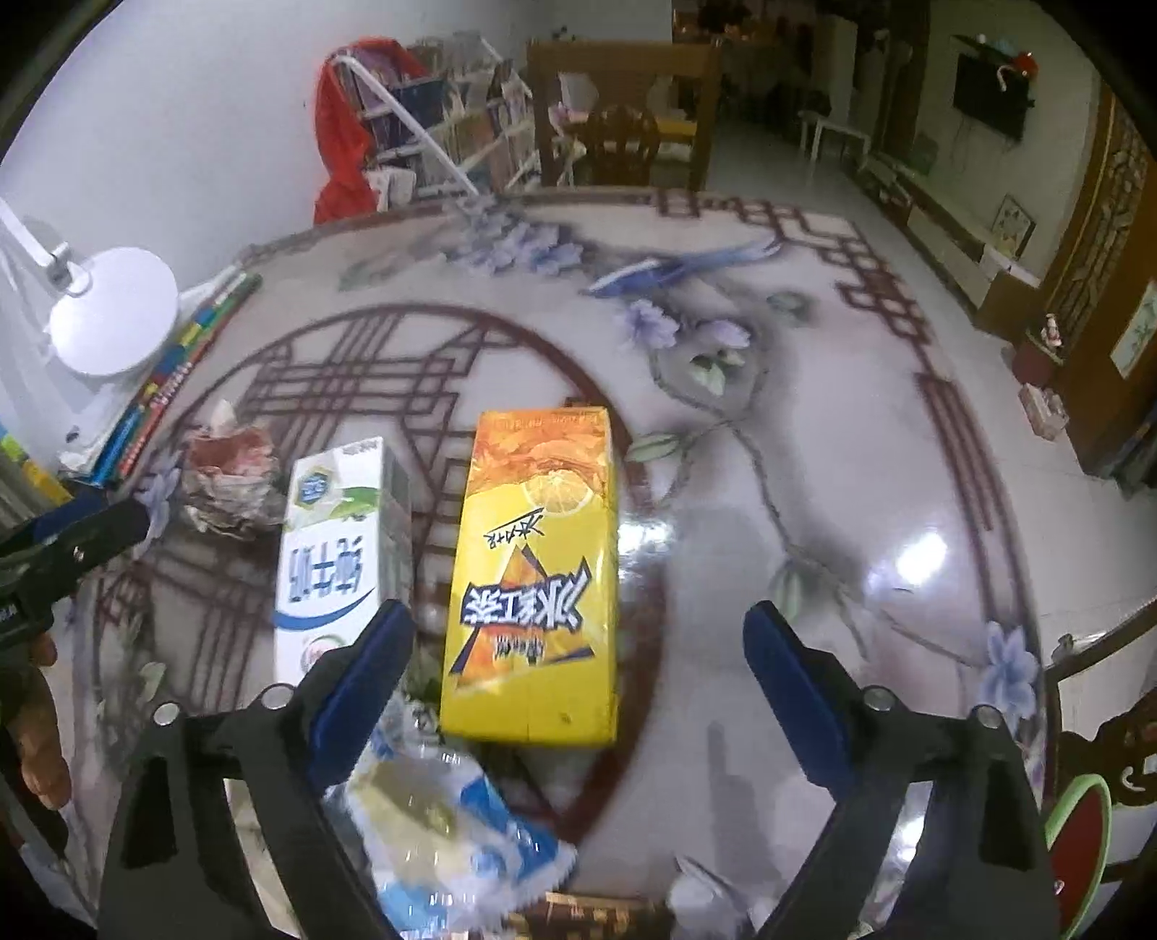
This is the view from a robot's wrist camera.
Does the yellow tea carton at (536, 572) come in narrower than 0.02 m?
a) Yes
b) No
Answer: b
To place the yellow tea carton at (536, 572) at the white milk carton at (340, 550), which direction across the image would it travel, left or right?
a) left
b) right
Answer: a
The yellow tea carton at (536, 572) is the target. Which way does the paper wad have to move in the image to reach it, right or left?
a) right
b) left
Answer: a
